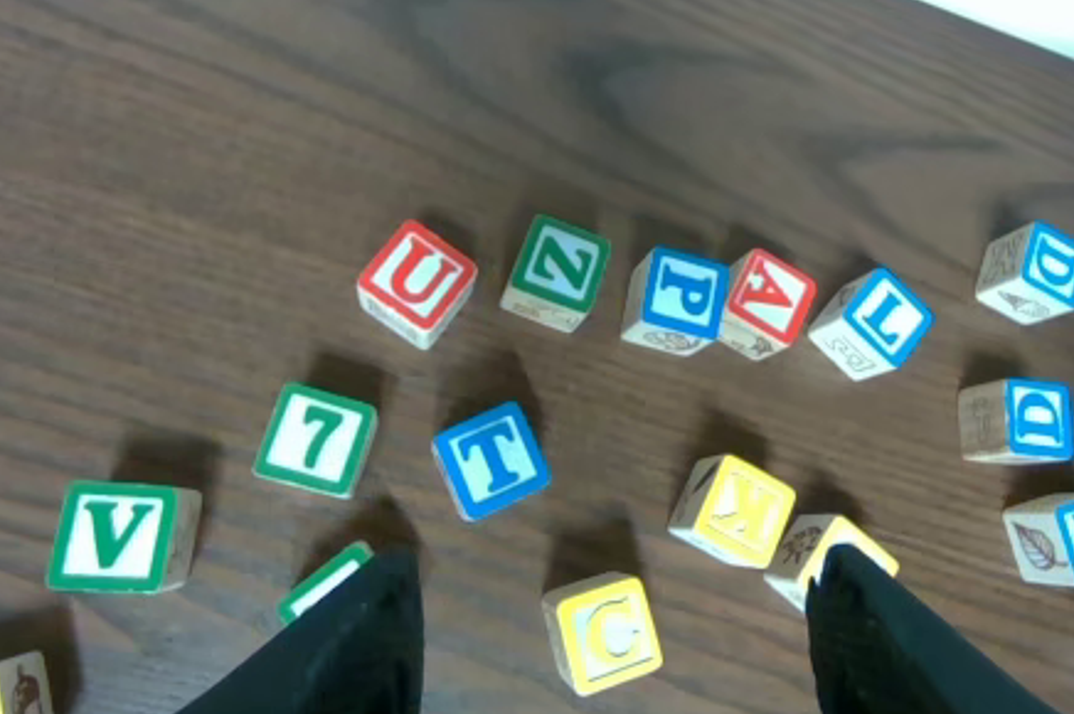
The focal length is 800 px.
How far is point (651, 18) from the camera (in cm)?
35.7
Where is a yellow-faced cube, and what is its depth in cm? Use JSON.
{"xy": [597, 606], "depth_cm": 25.7}
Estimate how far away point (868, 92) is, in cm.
37.6
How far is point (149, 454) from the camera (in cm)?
26.4
